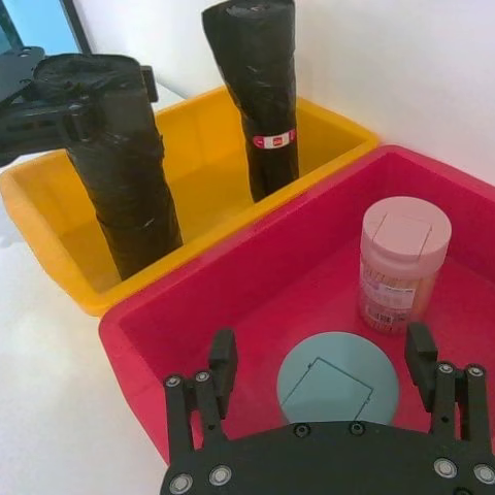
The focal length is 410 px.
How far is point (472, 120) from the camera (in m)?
0.263
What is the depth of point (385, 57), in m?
0.286
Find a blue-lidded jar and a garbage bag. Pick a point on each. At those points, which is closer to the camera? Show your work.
Blue-lidded jar: at (336, 386), depth ≈ 15.9 cm
Garbage bag: at (119, 174), depth ≈ 21.9 cm
Compare the depths: 15.9 < 21.9
Closer to the camera: blue-lidded jar
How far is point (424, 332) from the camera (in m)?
0.168
